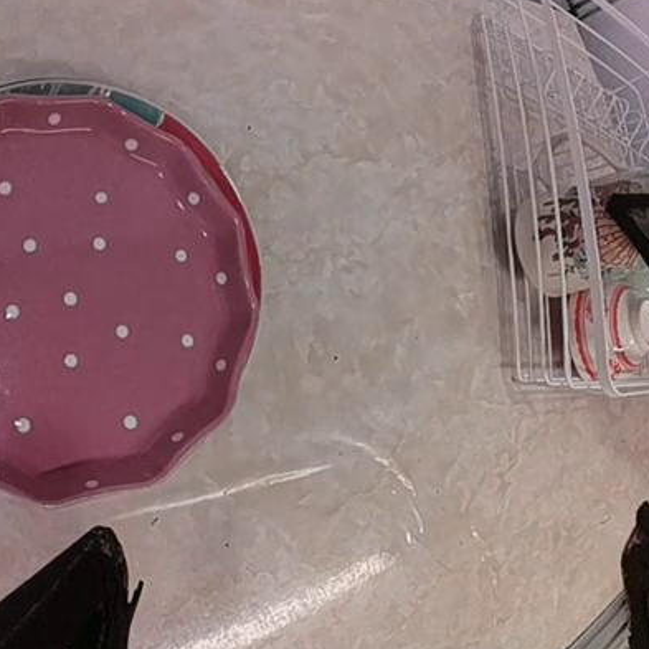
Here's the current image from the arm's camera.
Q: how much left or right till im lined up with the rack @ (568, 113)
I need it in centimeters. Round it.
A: 16 right
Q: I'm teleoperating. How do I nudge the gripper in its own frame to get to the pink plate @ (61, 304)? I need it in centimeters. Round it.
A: 14 left, 4 down, 15 forward
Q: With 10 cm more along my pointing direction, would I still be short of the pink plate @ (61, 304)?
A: Yes.
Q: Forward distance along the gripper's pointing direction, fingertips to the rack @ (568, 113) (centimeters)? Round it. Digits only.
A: 38
